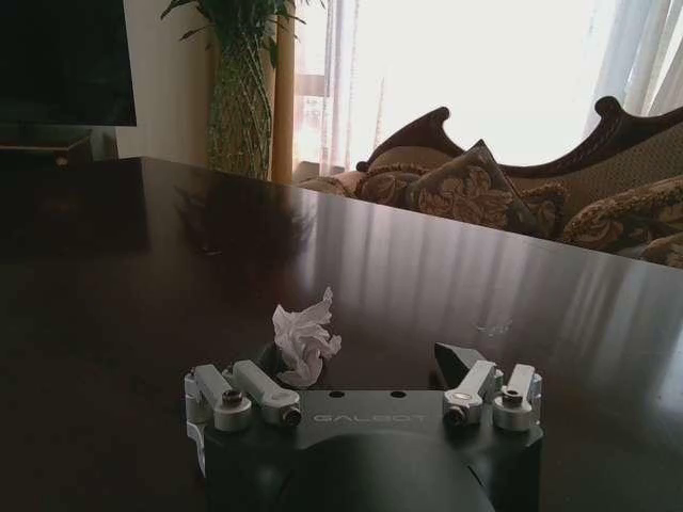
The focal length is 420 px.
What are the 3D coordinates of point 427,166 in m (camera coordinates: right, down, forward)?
(0.348, -0.350, 1.594)

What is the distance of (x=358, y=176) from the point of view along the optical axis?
1.741 meters

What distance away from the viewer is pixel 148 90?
2374mm

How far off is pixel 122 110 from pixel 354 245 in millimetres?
2136

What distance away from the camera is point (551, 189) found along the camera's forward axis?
4.388 feet

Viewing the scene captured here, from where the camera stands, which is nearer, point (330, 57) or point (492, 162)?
point (492, 162)

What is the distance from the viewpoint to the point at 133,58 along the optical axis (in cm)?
225.0

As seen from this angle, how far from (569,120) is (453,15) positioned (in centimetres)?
75.5

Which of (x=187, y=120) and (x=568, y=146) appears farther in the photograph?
(x=187, y=120)

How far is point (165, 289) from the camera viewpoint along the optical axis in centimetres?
27.2

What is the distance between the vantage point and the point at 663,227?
3.654 ft

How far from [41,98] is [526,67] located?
2262mm

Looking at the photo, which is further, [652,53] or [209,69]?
[209,69]

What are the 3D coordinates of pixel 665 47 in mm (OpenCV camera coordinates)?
(1328, -851, 1670)

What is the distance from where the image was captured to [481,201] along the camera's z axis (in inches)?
50.14

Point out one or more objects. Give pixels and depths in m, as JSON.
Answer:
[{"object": "wad", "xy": [305, 341], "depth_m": 0.213}, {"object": "tabletop", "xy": [128, 267], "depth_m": 0.294}]

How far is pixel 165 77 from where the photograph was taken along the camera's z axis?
2444 mm

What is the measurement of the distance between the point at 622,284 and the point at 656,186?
3.631 ft
